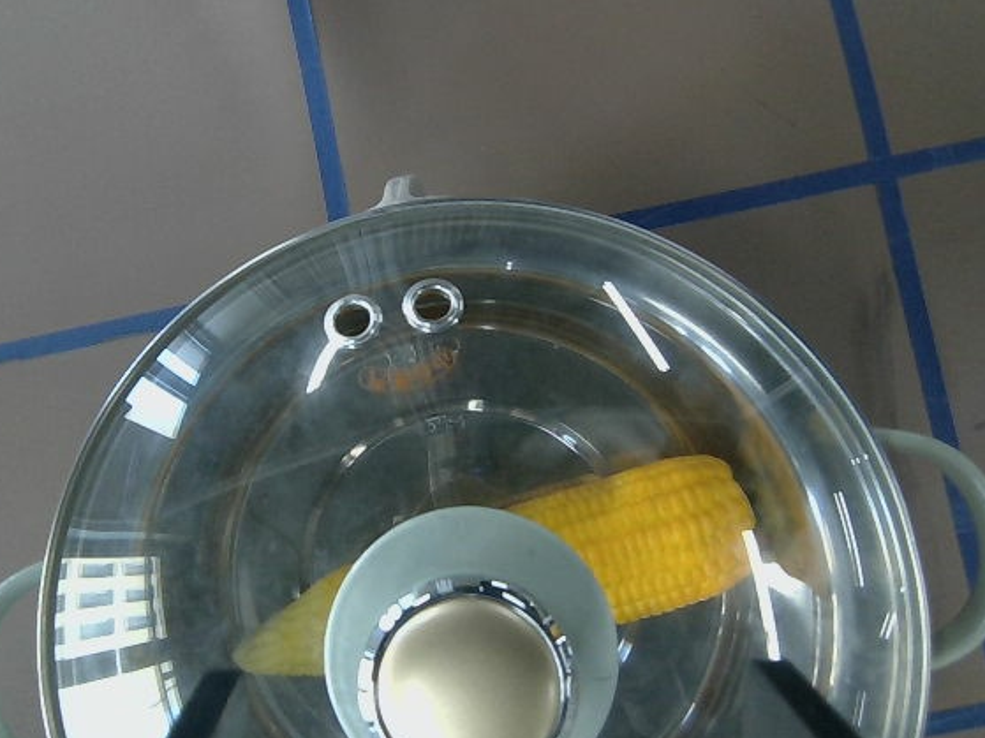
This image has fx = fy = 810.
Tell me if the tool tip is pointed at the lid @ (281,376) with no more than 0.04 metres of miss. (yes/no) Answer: No
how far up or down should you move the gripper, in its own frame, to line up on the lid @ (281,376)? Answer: Up 0.051 metres
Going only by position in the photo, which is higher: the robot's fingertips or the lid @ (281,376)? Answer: The lid @ (281,376)
